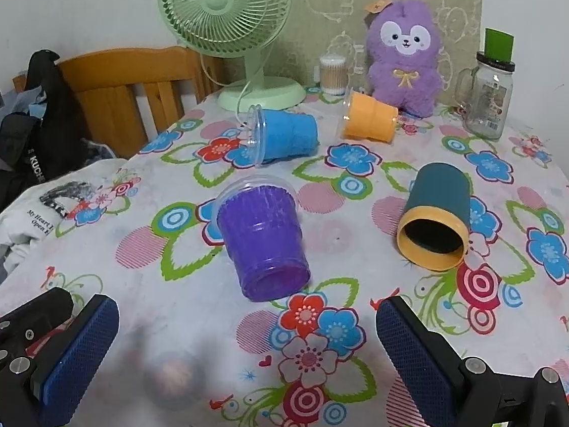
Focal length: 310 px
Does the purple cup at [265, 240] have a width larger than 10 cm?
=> No
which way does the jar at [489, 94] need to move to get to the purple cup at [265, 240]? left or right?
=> Left
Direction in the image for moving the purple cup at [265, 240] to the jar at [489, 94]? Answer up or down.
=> Up
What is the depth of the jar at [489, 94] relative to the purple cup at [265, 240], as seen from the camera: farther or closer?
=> Farther
